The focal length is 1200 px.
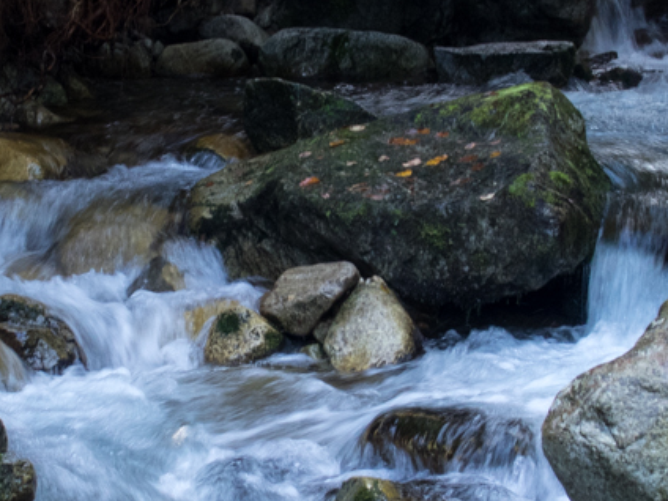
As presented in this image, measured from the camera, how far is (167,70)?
1281 cm

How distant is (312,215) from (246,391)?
155 cm

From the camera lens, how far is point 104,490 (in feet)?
19.1

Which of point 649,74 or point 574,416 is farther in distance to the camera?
point 649,74

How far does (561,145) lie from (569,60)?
4.40 metres

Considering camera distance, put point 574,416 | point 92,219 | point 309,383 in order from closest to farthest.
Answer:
1. point 574,416
2. point 309,383
3. point 92,219

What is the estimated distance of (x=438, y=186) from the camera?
25.9 feet

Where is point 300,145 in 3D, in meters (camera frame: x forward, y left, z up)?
(8.81, 0.26, 0.77)

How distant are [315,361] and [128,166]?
342 cm

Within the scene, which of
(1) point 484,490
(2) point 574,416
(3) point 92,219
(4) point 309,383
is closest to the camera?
(2) point 574,416

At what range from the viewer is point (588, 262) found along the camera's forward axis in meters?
8.12

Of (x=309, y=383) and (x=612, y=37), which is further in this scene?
(x=612, y=37)

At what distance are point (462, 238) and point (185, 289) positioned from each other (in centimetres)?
198

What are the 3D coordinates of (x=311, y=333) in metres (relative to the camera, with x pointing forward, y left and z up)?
(7.60, 0.15, -0.53)

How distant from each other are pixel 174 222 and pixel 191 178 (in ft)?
2.66

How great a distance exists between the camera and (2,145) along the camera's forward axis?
987 centimetres

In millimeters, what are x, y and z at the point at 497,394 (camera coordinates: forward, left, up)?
(6682, -895, -799)

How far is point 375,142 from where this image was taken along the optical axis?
335 inches

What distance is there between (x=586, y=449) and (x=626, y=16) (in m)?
10.7

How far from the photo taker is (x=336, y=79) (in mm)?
12452

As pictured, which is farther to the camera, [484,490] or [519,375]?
[519,375]

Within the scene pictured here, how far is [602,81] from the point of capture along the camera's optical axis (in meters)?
12.6

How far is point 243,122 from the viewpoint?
414 inches
